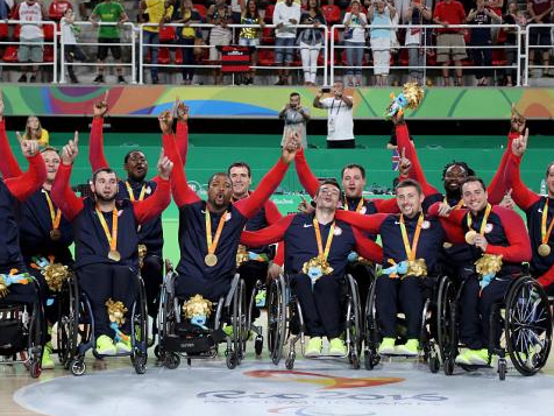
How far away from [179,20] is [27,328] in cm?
955

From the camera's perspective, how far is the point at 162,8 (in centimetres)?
1762

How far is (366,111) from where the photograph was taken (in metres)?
17.1

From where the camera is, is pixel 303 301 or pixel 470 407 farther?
pixel 303 301

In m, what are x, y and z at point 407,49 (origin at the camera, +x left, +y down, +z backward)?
(-1.79, -2.17, -17.71)

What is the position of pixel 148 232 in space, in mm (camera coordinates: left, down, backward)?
(954, 181, -9605)

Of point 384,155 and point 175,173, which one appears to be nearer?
point 175,173

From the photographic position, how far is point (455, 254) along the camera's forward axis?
30.1 ft

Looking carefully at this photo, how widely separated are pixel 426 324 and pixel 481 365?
44 cm

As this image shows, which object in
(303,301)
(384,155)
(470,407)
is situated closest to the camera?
(470,407)

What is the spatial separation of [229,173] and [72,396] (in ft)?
8.77

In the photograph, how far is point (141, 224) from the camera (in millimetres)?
9120

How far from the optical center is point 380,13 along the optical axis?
16988 mm

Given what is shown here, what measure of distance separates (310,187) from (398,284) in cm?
146

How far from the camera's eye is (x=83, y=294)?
27.7 ft

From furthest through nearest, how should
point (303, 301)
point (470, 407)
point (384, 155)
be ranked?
point (384, 155)
point (303, 301)
point (470, 407)

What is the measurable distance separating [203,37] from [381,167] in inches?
147

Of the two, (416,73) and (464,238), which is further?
(416,73)

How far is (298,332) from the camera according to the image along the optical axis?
8.77 metres

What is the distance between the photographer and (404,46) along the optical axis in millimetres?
17114

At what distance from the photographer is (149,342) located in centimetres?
922

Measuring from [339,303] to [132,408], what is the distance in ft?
6.43

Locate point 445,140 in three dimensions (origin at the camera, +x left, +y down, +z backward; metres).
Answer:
(-2.29, -0.92, -17.60)
